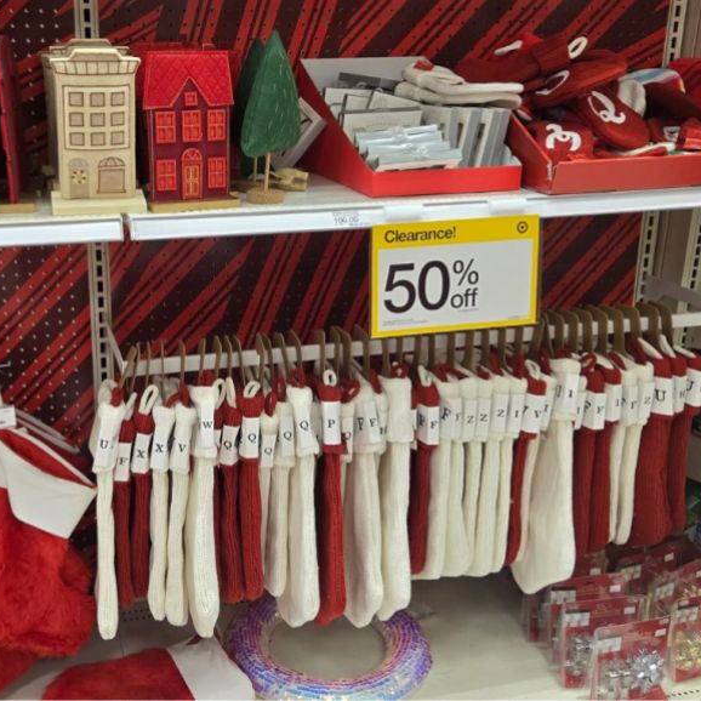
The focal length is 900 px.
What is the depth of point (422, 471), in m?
1.595
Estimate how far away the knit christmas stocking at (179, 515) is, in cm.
149.3
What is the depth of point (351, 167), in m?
1.449
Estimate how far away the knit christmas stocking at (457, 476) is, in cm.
161.0
